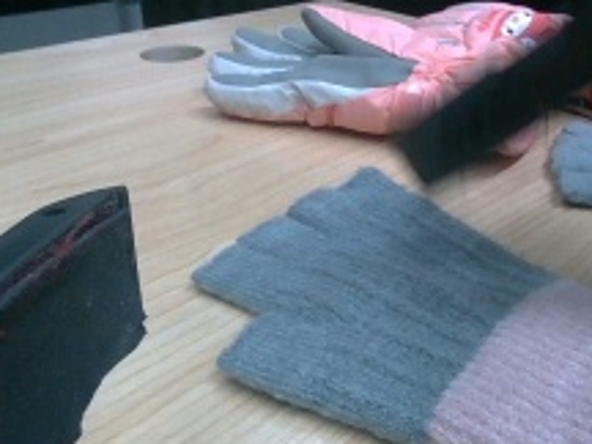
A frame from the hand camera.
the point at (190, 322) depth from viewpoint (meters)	0.205
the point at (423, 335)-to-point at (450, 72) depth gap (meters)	0.122
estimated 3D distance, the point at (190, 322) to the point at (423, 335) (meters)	0.078
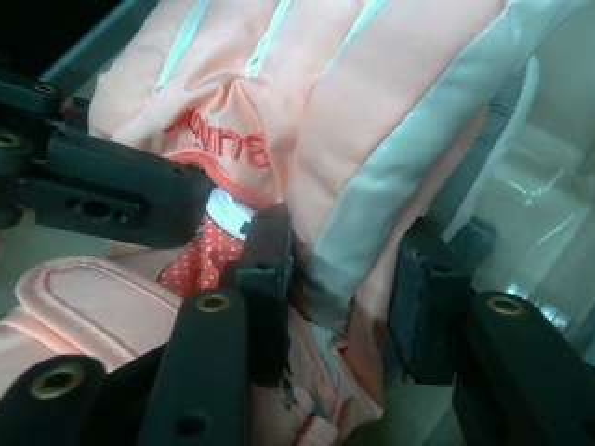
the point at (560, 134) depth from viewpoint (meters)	0.177
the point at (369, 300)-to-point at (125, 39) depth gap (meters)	0.081
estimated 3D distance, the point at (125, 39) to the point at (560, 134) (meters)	0.192
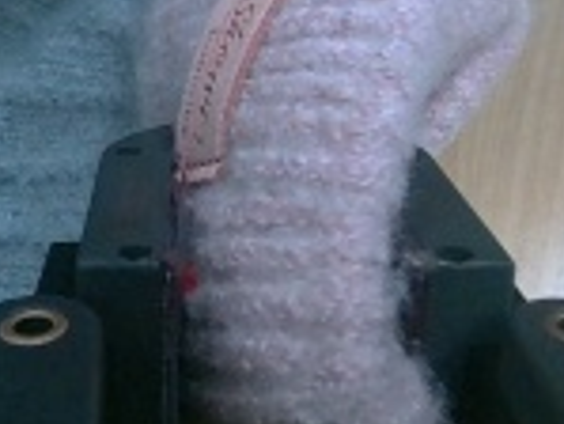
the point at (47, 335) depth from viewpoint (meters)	0.069
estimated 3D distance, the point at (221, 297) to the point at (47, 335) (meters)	0.023
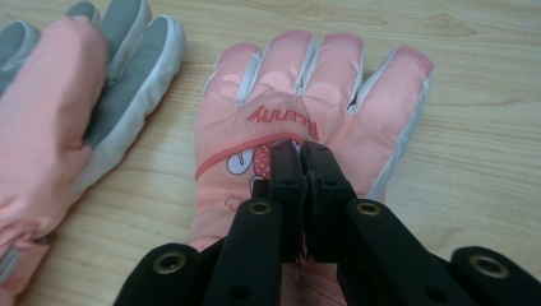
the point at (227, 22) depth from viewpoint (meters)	0.210
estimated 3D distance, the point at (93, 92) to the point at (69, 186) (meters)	0.046
